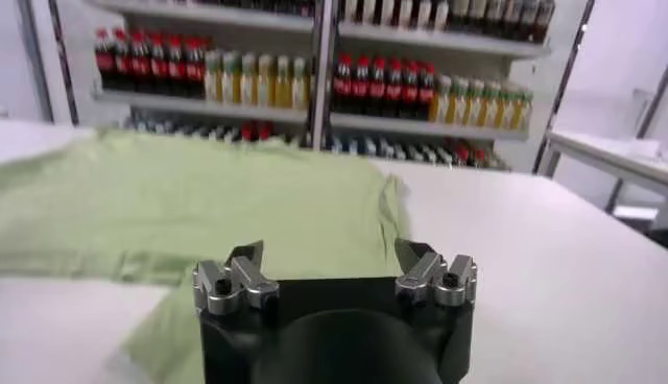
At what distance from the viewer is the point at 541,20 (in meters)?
1.27

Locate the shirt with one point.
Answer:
(187, 210)
